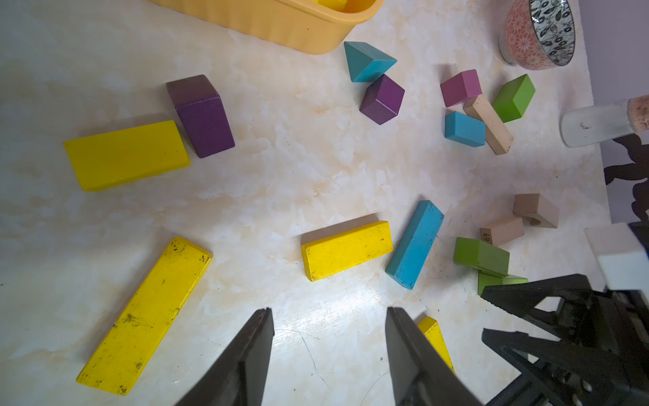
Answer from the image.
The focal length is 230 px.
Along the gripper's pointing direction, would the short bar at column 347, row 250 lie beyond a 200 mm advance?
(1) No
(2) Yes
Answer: (1) No
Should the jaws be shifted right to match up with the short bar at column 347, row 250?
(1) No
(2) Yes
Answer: (2) Yes
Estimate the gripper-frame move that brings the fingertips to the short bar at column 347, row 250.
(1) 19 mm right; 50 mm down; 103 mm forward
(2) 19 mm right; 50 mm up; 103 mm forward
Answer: (1) 19 mm right; 50 mm down; 103 mm forward
